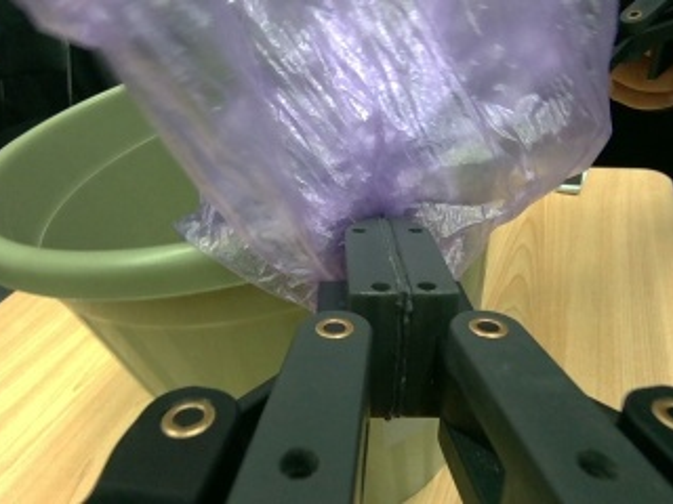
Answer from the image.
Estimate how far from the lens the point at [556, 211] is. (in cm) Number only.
41.4
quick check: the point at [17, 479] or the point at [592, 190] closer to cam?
point at [17, 479]
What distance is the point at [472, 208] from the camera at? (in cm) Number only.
12.9
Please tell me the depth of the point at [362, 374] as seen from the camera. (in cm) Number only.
6.4
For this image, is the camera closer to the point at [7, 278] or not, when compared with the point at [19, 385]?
yes
